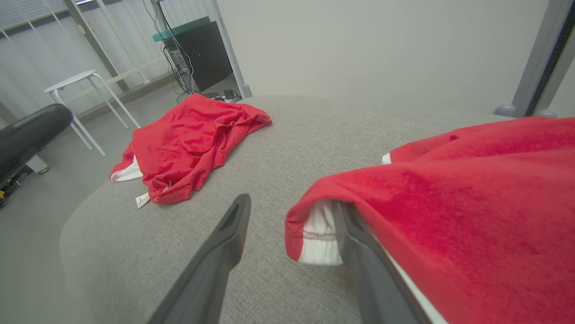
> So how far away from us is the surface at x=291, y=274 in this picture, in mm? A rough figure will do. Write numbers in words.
one hundred sixty-eight millimetres
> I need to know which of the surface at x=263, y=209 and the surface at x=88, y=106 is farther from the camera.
the surface at x=88, y=106
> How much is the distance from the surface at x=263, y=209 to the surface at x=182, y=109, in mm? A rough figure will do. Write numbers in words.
three hundred eight millimetres
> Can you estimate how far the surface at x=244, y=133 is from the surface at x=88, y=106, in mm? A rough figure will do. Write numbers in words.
two thousand six hundred thirty-six millimetres
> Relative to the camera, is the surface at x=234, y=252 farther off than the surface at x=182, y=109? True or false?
false
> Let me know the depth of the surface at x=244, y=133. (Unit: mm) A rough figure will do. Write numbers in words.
three hundred forty-seven millimetres
